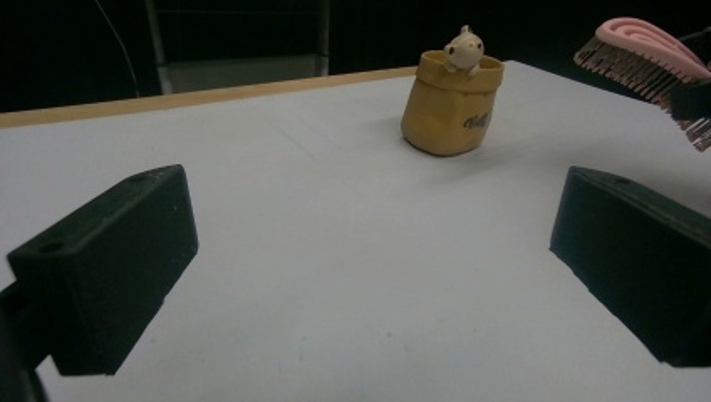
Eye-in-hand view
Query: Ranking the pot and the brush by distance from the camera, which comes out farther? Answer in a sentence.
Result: Measured from the camera, the farther of the pot and the brush is the pot.
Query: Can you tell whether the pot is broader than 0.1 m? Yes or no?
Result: No.
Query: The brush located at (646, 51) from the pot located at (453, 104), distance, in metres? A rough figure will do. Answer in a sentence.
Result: A straight line from the brush to the pot would be 0.13 m long.
